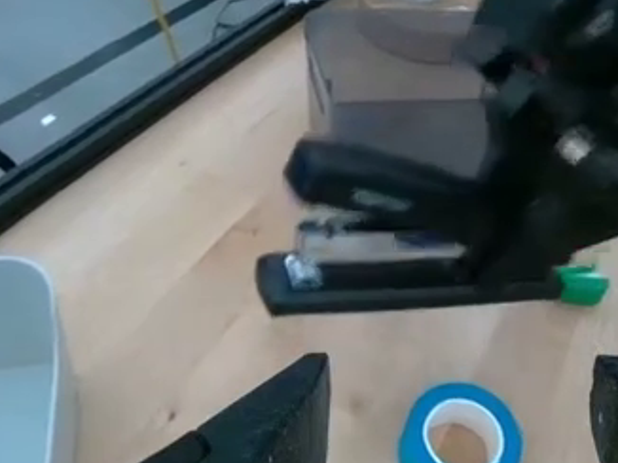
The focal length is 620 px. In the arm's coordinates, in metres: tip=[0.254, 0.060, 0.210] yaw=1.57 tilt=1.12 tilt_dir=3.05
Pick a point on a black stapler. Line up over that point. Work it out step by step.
Black stapler: at (380, 259)
Spot straight below the gripper: below the picture
Error right in the picture ≈ 0.000 m
Error up in the picture ≈ 0.134 m
Picture right, in the arm's axes = (cos(yaw), sin(yaw)) = (cos(1.57), sin(1.57)) = (0.001, 1.000)
Picture up, in the arm's axes = (-sin(yaw), cos(yaw)) = (-1.000, 0.001)
Move = error right × picture right + error up × picture up = 0.000 × (0.001, 1.000) + 0.134 × (-1.000, 0.001) = (-0.134, 0.000) m
New position = tip + move = (0.254, 0.060) + (-0.134, 0.000) = (0.120, 0.060) m
Distance to move = √((-0.134)² + 0.000²) = 0.134 m
Lined up before moving (within 0.02 m)? 0.134 ≥ 0.02, so no
